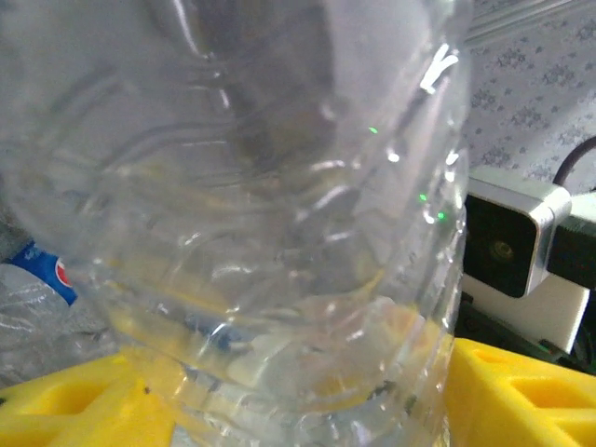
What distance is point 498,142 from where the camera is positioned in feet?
2.33

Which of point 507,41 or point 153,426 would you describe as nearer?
point 153,426

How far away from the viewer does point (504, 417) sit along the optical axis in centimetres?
6.4

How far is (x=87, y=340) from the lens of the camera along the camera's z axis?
328 millimetres

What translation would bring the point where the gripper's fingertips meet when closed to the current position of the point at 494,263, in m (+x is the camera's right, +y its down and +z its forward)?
(0.076, -0.019, 0.053)

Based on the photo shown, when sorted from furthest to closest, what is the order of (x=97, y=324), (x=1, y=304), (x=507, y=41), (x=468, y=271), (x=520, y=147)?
(x=520, y=147) > (x=507, y=41) > (x=97, y=324) > (x=1, y=304) > (x=468, y=271)

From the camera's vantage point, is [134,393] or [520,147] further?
[520,147]

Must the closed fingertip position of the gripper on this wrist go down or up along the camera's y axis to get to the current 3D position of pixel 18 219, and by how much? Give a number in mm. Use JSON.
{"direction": "up", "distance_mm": 39}

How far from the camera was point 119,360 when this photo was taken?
0.08 metres

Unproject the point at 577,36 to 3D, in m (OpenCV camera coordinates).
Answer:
(0.474, -0.322, 0.623)

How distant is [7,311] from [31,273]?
0.03m

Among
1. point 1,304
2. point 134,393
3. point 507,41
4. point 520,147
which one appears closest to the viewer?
point 134,393

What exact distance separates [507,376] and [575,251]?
0.08 m

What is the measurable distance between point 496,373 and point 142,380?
70 mm

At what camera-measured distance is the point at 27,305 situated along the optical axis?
247mm

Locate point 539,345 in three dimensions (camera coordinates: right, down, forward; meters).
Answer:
(0.105, 0.053, 0.160)

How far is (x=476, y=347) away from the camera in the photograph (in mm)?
82

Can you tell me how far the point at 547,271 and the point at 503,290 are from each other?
17 mm

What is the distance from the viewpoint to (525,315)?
0.16 m

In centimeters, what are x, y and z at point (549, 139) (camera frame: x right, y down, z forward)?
(47.7, -16.4, 69.7)

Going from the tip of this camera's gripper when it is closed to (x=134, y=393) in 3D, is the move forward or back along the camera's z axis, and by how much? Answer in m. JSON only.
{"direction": "back", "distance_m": 0.024}

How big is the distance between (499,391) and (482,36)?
0.74 metres

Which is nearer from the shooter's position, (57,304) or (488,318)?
(488,318)

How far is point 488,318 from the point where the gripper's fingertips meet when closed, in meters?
0.11

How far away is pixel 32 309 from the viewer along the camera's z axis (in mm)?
249

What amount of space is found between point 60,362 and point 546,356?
34.7 cm

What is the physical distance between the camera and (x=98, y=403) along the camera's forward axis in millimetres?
62
